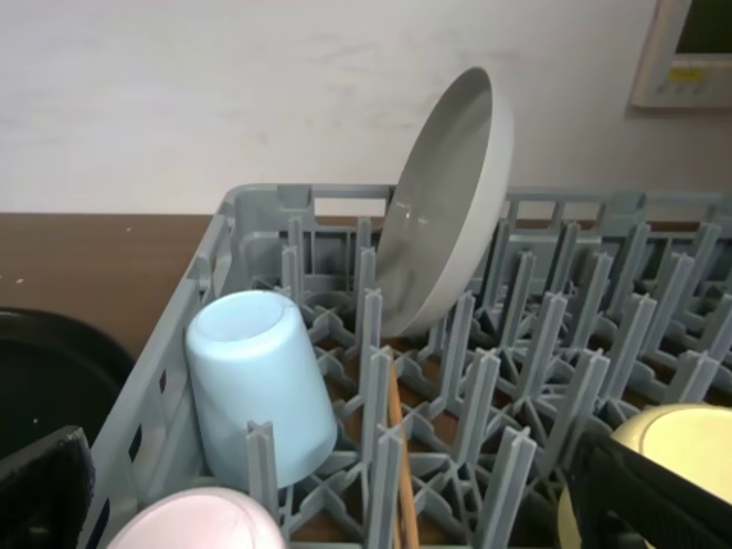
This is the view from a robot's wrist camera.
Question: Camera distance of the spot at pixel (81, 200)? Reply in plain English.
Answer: 59.6 centimetres from the camera.

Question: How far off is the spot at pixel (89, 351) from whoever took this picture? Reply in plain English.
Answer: Depth: 35.3 centimetres.

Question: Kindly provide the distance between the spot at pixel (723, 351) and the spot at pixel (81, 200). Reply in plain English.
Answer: Looks like 65.5 centimetres.

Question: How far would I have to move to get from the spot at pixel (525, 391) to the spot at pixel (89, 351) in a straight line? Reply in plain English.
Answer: approx 31.1 centimetres

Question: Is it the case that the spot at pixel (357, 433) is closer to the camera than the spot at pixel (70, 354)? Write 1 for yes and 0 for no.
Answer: 1

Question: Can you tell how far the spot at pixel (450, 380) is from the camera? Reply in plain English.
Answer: Maybe 32.7 centimetres.

